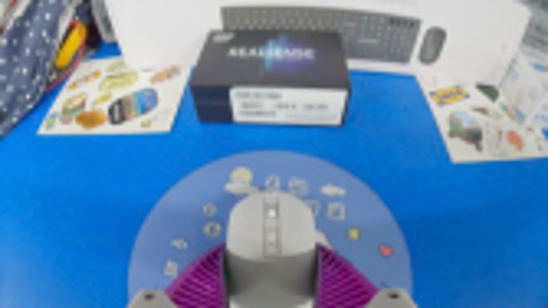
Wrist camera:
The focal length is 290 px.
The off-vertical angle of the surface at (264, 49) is 88 degrees.
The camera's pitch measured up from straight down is 35 degrees.
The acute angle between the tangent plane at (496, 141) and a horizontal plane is 0 degrees.
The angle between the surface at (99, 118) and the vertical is 89 degrees.
